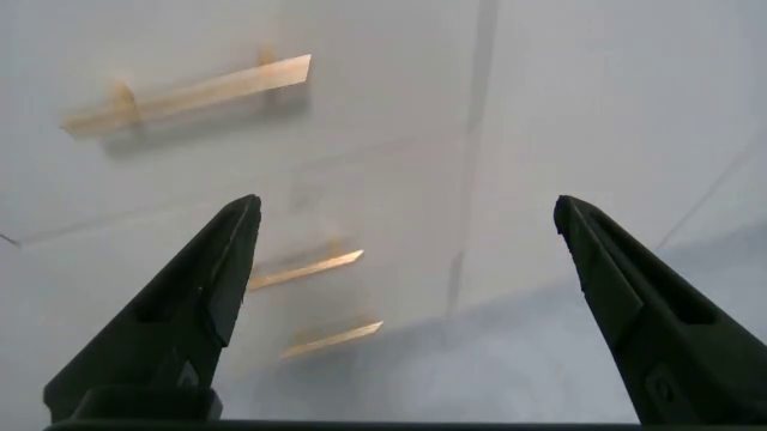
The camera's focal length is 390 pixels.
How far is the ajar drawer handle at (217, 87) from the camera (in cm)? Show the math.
Real size ≈ 18.4 cm
Opposite edges: (62, 127), (310, 64)
Size in pixels = √((310 - 62)² + (127 - 64)²) = 256 px
Depth = focal length · real size / size in pixels = 390 · 18.4 / 256 = 28.0 cm
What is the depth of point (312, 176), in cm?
39.2
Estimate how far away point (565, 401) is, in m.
0.71
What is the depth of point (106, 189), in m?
0.33
